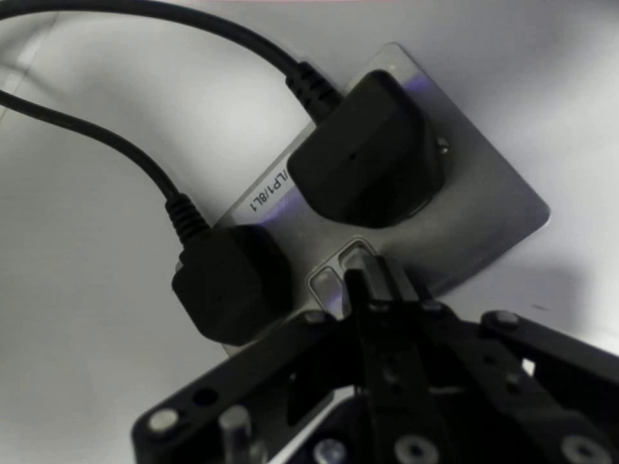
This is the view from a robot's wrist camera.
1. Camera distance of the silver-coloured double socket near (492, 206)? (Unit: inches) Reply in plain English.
The depth of the silver-coloured double socket near (492, 206) is 6.2 inches.
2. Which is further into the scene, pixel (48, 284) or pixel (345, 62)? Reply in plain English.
Ranking pixel (48, 284) and pixel (345, 62) by depth, the farther comes out as pixel (48, 284).
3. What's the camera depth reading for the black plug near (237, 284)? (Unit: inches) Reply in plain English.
In this image, the depth of the black plug near (237, 284) is roughly 7.0 inches.
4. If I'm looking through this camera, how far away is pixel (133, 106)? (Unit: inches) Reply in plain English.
Pixel (133, 106) is at a depth of 8.8 inches.
